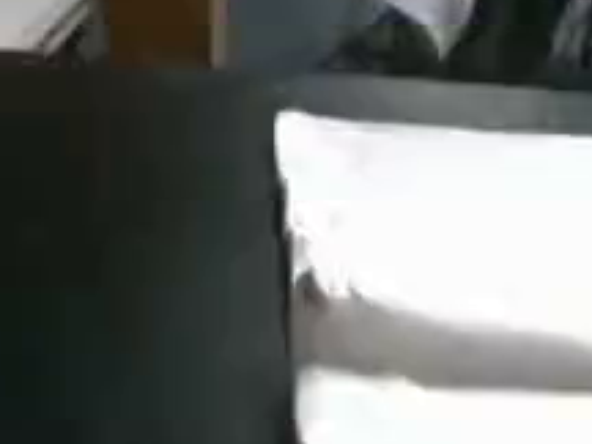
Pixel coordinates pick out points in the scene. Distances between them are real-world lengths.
1. what is distance between point (404, 56) and point (267, 23)
Answer in a sentence.
Point (404, 56) and point (267, 23) are 30.7 inches apart.
2. Please tell me the depth of point (267, 23) as seen from the camera. Answer in a sentence.
Along the camera's viewing axis, point (267, 23) is 167.2 inches out.
3. Depth ordering question: point (108, 42) in front of point (404, 56) relative to the camera? Reply YES or NO.
YES.
4. Work out how far point (352, 80) is from the camera's viewpoint. Answer in a sentence.
Point (352, 80) lies at roughly 24.3 inches from the camera.
5. Has point (453, 97) got more than 40 inches of space between it and the camera? Reply YES or NO.
NO.
6. i need the depth for point (86, 124)
Answer in a sentence.
The estimated depth of point (86, 124) from the camera is 20.1 inches.
7. depth of point (357, 376)
Answer in a sentence.
Measured from the camera, point (357, 376) is 11.3 inches away.
